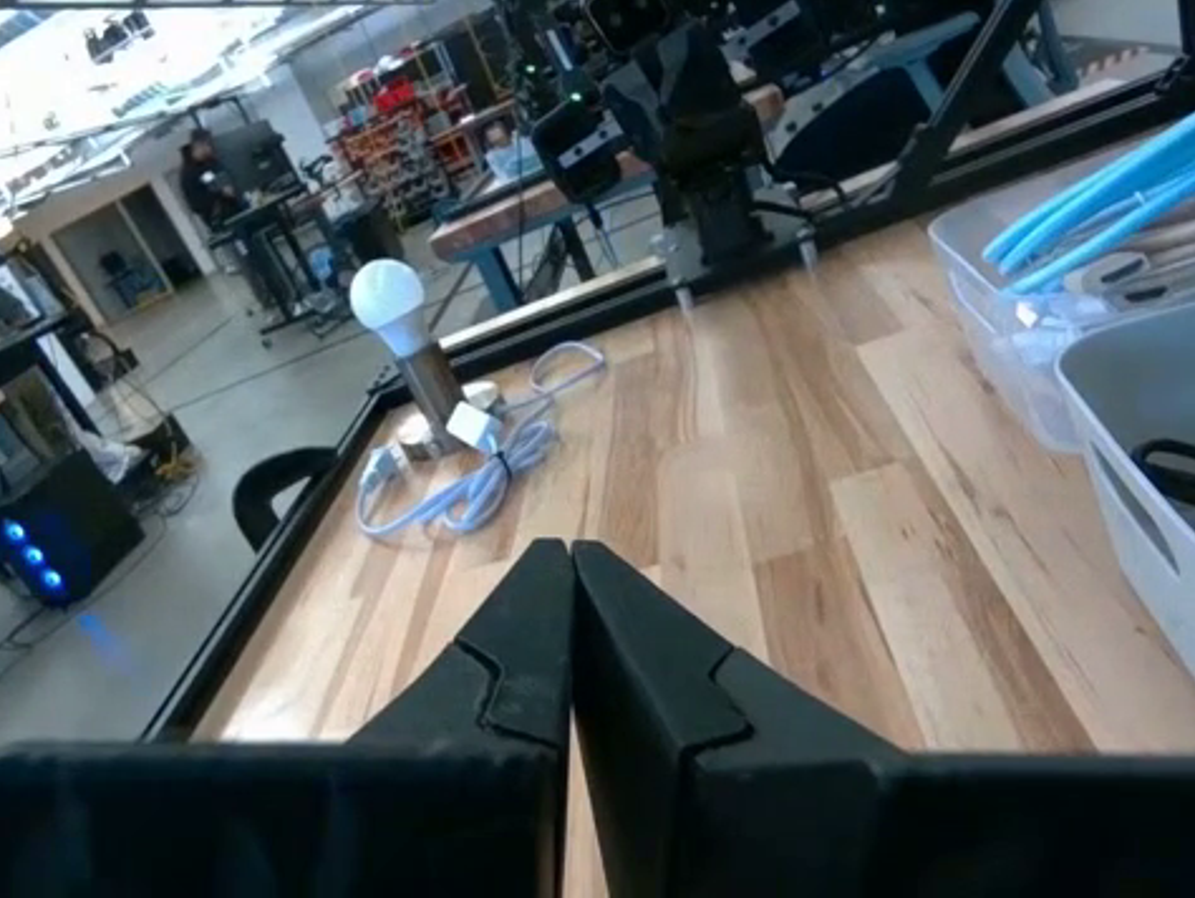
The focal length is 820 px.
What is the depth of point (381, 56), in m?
5.276
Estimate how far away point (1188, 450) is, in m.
0.224
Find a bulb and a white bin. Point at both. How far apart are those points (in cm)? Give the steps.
Bulb: pixel (384, 291), depth ≈ 64.7 cm
White bin: pixel (1186, 377), depth ≈ 27.6 cm
Gap across the image ≈ 34.2 cm
Depth gap = 64.7 − 27.6 = 37.1 cm
Total distance = √(gap across the image² + depth gap²) = √(34.2² + 37.1²) = 50.5 cm
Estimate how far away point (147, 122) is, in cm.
504.2
